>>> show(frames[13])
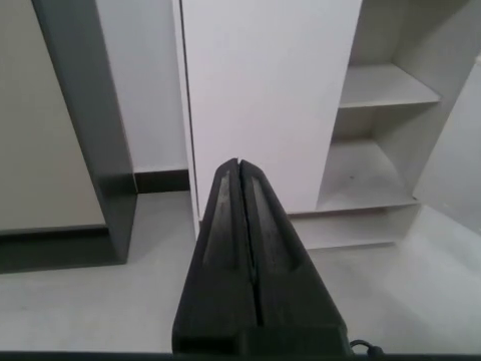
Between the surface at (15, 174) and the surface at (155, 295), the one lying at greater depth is the surface at (155, 295).
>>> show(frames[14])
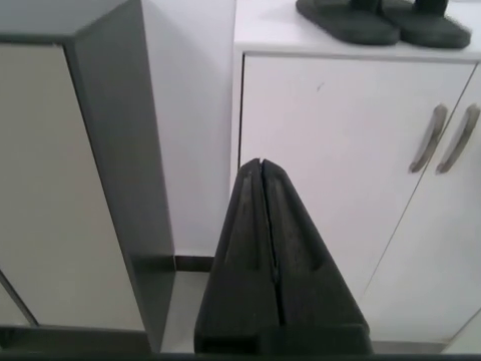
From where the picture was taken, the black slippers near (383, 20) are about 37.1 cm away.
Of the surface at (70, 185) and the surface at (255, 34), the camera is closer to the surface at (255, 34).
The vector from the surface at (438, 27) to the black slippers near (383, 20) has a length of 5.7 cm.
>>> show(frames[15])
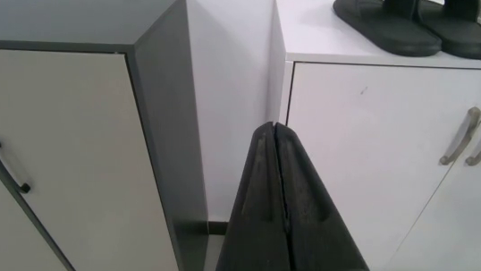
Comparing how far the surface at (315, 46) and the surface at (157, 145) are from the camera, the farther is the surface at (157, 145).
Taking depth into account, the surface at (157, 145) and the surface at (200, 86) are 27.5 cm apart.
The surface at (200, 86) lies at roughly 67.4 cm from the camera.
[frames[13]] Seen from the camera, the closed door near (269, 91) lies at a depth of 55.5 cm.
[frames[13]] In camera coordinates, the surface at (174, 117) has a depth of 85.3 cm.
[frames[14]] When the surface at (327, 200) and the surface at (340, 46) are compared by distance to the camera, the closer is the surface at (340, 46).
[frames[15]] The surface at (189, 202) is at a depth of 67.7 cm.
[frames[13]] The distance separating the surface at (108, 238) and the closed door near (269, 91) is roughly 53.1 cm.
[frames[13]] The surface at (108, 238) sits 79.0 cm from the camera.
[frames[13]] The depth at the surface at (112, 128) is 74.7 cm.
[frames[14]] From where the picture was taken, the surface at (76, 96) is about 38.1 cm away.
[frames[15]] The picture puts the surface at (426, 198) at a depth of 48.2 cm.
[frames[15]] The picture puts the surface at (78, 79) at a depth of 36.0 cm.
